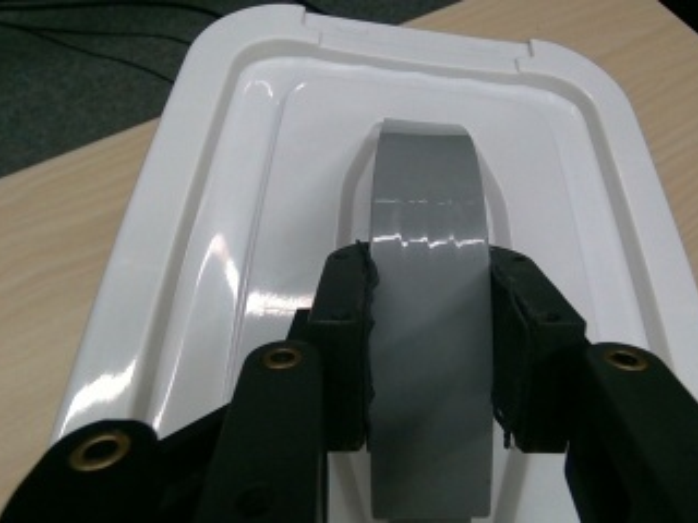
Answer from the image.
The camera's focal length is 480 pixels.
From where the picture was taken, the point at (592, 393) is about 6 centimetres away.
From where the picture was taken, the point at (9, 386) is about 29 centimetres away.
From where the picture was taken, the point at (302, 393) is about 6 centimetres away.
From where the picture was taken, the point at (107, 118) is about 117 centimetres away.
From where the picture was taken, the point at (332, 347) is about 8 centimetres away.
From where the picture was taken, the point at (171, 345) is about 12 centimetres away.
